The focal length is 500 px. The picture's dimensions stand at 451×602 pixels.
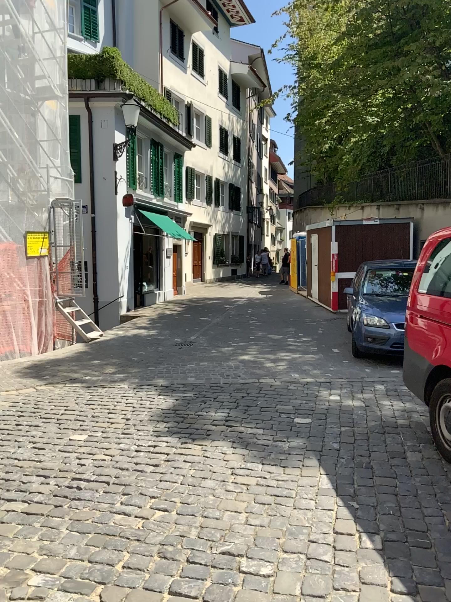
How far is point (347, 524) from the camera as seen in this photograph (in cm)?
291

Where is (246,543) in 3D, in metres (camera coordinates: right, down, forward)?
(0.11, 1.33, 2.74)

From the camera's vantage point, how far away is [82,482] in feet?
11.3

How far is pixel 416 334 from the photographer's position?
175 inches

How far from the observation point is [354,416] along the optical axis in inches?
191

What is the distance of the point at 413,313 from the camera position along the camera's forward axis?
4.54 m

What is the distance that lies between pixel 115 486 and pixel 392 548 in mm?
1776

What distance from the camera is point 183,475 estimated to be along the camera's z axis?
142 inches

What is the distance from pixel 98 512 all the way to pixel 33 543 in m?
0.43

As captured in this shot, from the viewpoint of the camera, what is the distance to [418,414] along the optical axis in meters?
4.90

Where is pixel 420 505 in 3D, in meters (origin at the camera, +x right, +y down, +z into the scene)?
(1.22, 1.29, 3.15)

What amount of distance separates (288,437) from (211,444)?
0.69 m

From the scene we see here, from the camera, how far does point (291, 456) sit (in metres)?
3.99

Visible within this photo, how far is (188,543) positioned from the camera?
8.92ft

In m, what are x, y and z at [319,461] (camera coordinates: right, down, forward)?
(0.72, 1.25, 3.88)
